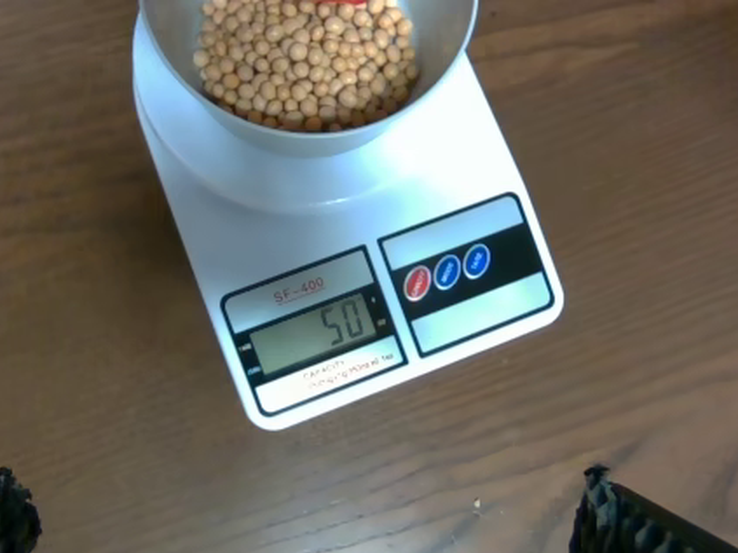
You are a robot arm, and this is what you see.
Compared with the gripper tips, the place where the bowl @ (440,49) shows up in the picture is higher.
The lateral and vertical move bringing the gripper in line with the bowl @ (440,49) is 2.0 inches right and 2.7 inches up.
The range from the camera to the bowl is 8.3 inches.
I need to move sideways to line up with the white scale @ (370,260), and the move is 1.1 inches right.
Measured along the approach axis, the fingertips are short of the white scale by 6.6 inches.
